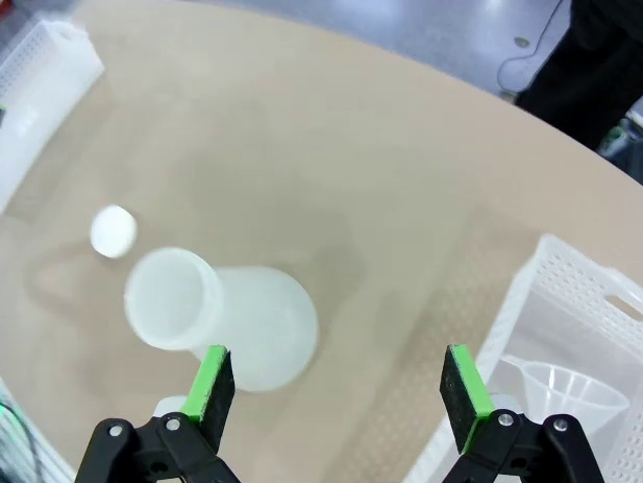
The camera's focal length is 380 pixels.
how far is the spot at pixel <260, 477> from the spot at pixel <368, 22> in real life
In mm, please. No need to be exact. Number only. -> 1769
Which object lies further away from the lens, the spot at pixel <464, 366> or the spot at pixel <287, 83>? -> spot at pixel <287, 83>
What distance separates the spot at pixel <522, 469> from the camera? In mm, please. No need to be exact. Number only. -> 81
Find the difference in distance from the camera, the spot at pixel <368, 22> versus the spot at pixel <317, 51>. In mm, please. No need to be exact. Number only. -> 1124
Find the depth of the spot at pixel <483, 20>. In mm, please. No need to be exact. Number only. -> 1475
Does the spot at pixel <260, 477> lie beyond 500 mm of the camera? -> No.
